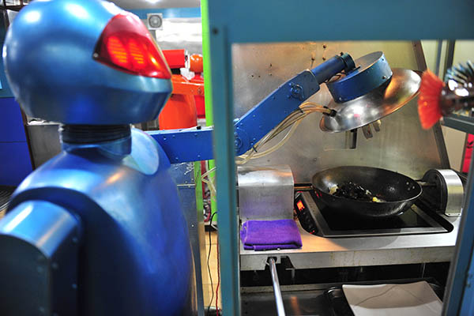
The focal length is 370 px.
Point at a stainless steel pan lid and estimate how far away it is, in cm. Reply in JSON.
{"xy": [374, 103], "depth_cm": 100.7}
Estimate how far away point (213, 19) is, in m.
0.536
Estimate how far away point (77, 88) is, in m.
0.629
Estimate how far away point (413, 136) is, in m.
1.470
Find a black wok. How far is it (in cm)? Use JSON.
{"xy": [371, 182], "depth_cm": 136.1}
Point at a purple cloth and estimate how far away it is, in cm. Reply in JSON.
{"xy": [270, 235], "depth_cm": 111.4}
